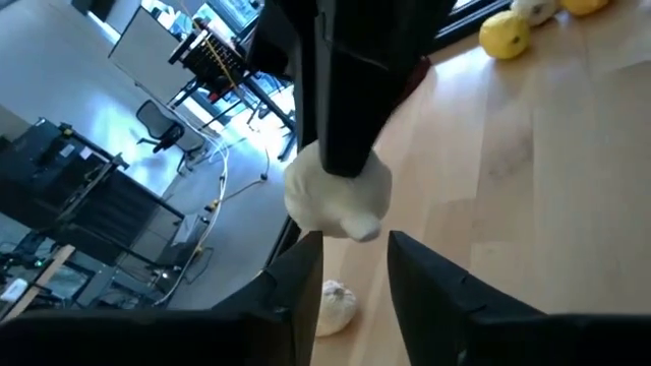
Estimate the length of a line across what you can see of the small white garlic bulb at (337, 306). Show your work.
Actual size ~ 4.4 cm
Edges: (334, 332), (341, 284)
Size in the image = sqrt((341 - 334)**2 + (332 - 284)**2) = 49 px
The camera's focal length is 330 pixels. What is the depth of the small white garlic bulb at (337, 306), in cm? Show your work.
Distance from the camera = focal length * actual size / size in the image = 330 * 4.4 / 49 = 29.6 cm
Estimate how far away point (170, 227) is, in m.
3.407
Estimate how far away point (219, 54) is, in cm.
210.4
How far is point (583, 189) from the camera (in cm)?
24.6
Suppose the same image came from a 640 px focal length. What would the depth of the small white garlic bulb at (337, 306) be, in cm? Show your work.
Distance from the camera = focal length * actual size / size in the image = 640 * 4.4 / 49 = 57.5 cm
